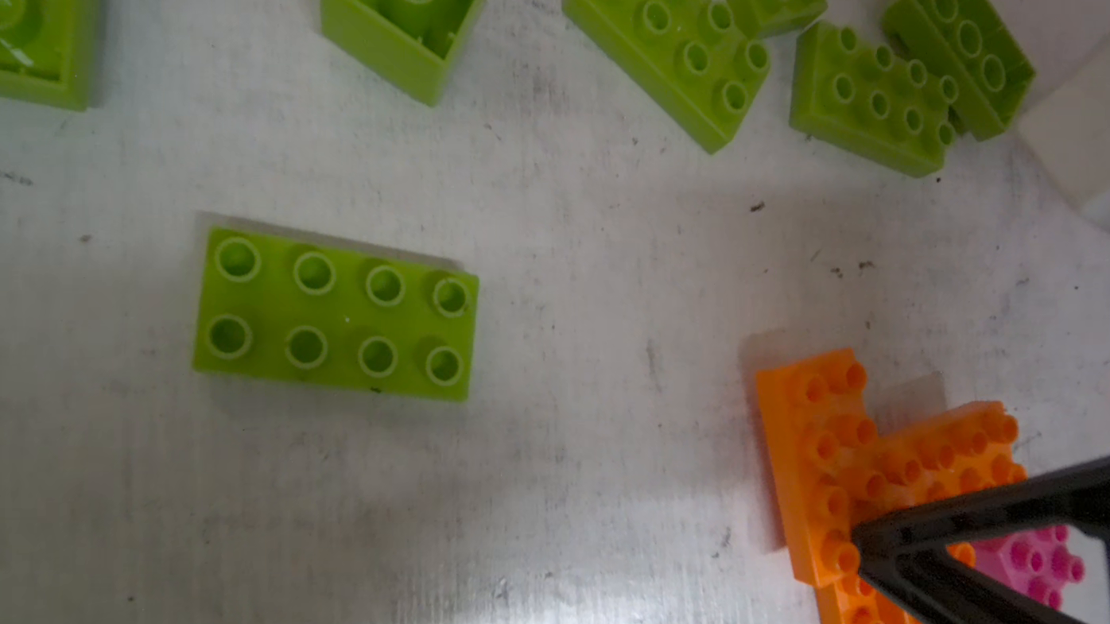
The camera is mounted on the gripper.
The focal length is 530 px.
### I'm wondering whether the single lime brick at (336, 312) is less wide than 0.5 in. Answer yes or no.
no

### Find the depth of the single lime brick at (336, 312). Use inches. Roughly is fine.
5 in

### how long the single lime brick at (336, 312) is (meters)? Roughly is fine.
0.06 m

